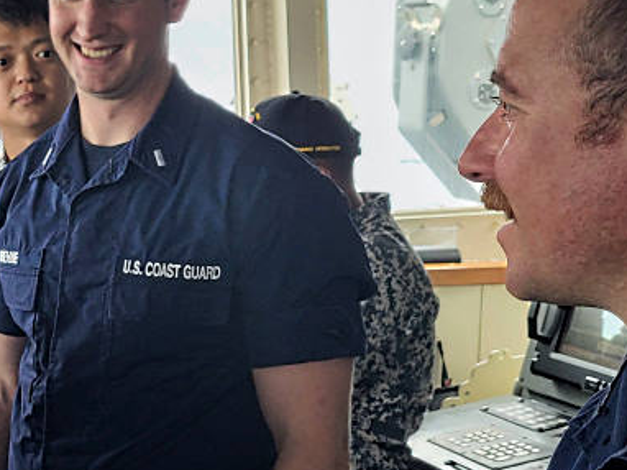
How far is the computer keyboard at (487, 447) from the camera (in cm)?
359.8
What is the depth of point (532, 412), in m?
3.904
